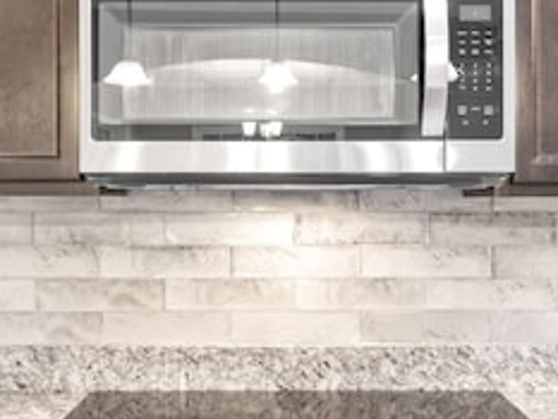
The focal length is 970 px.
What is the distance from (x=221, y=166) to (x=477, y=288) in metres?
0.76

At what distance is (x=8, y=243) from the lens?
2.24 m

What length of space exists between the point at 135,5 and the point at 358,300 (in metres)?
0.86

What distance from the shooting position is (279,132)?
5.83 feet

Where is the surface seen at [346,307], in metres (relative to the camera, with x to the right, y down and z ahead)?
(0.15, 0.22, 2.23)

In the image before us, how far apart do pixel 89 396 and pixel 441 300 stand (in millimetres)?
819

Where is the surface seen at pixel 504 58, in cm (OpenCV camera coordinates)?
(41, -28, 177)

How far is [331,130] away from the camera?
5.84 feet

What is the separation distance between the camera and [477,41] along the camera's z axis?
1.77 m

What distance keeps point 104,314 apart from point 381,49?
917 millimetres

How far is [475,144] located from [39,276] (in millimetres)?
1051

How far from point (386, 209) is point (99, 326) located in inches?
27.9

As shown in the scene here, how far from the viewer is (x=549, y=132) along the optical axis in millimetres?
1883

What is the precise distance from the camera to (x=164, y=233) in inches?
87.8

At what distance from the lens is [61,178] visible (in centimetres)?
192

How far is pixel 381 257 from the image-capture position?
2.23 meters

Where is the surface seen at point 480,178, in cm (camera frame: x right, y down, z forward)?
(38, -6, 184)

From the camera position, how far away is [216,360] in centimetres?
221
